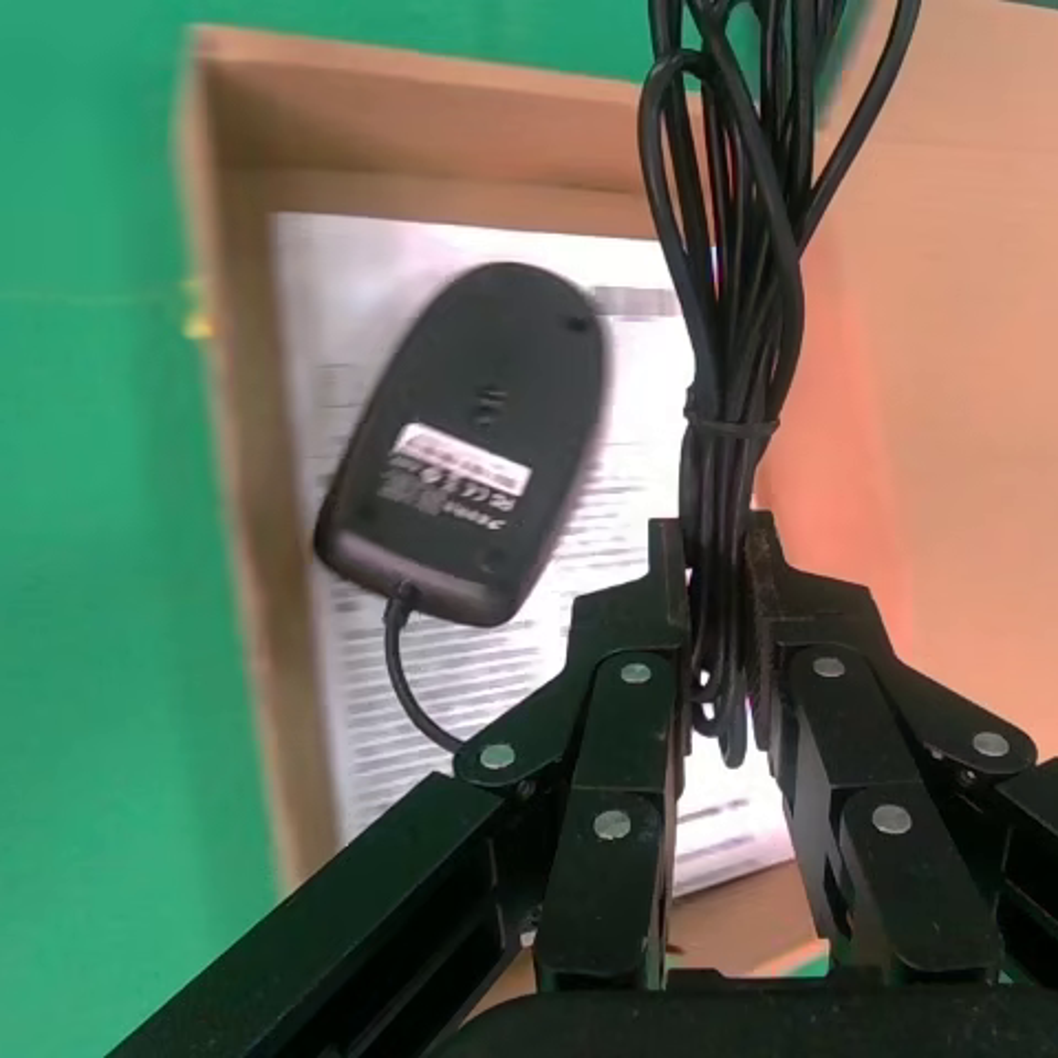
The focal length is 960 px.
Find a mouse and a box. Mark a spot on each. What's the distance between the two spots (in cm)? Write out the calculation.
Mouse: pixel (472, 441), depth ≈ 25.8 cm
Box: pixel (225, 441), depth ≈ 23.5 cm
Offset across the image ≈ 5.7 cm
Depth offset = 25.8 − 23.5 = 2.3 cm
Total distance = √(offset across the image² + depth offset²) = √(5.7² + 2.3²) = 6.1 cm
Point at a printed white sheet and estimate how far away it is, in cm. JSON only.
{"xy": [309, 331], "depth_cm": 26.3}
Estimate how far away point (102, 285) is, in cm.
24.2
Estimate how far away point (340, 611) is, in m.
0.261
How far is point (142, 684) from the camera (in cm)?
23.6
